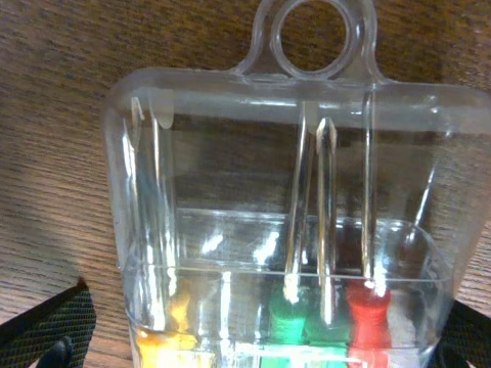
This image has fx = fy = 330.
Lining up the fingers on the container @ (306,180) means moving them 13 mm to the right and 40 mm up.
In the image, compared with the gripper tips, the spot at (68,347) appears lower.
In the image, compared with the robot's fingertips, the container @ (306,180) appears higher.
